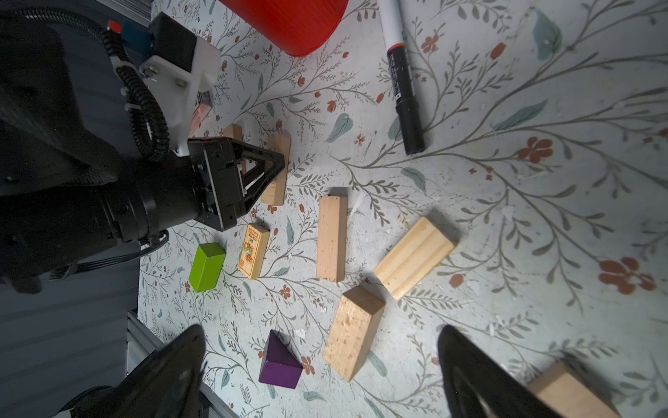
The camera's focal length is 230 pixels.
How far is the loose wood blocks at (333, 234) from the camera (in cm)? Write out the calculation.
Actual span ≈ 2.8 cm
Edge pixels: (317, 234), (346, 235)
Span in pixels = sqrt((346 - 317)^2 + (235 - 234)^2) = 29 px
Distance from the camera = focal length * actual span / span in pixels = 230 * 2.8 / 29 = 22.2 cm
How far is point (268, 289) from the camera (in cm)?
28.9
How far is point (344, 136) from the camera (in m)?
0.23
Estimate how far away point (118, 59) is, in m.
0.15
